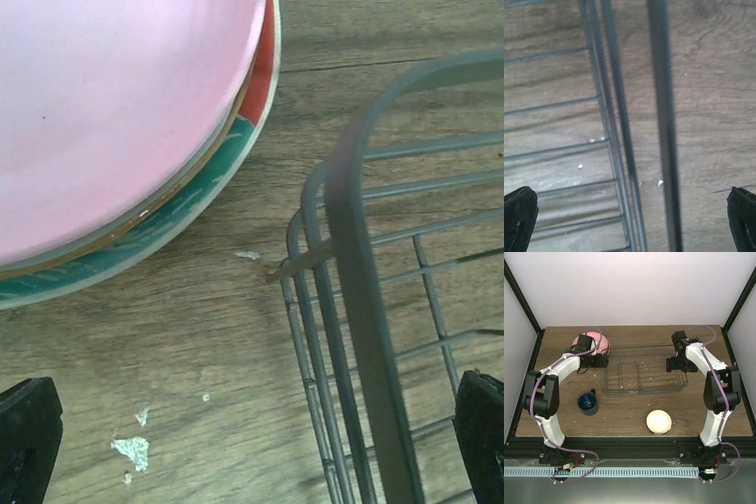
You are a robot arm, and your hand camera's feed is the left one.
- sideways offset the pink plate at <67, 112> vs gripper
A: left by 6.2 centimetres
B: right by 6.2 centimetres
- A
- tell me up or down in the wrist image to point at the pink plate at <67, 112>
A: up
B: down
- A
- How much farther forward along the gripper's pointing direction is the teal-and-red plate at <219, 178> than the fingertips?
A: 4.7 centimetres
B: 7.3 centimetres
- B
